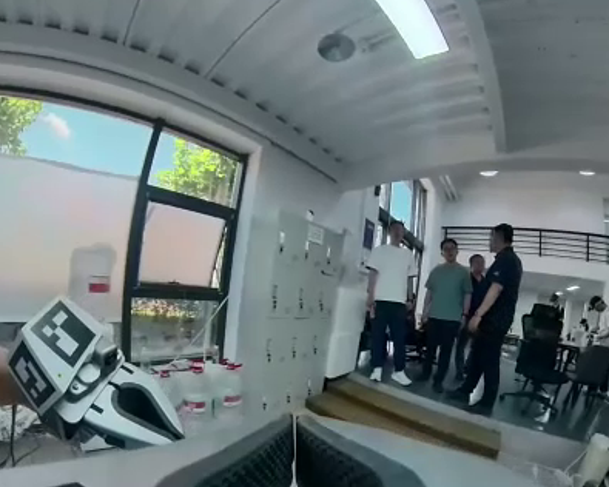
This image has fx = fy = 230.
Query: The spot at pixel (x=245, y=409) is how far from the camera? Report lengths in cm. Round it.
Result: 210 cm.
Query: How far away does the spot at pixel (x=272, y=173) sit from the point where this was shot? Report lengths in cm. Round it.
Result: 299 cm.
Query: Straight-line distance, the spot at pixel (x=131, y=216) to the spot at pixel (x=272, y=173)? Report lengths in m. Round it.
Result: 1.72 m.
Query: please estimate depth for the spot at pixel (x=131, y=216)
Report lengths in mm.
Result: 2125 mm.
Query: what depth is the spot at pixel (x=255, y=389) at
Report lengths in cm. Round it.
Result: 207 cm.
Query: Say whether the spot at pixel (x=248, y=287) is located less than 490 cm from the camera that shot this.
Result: Yep.
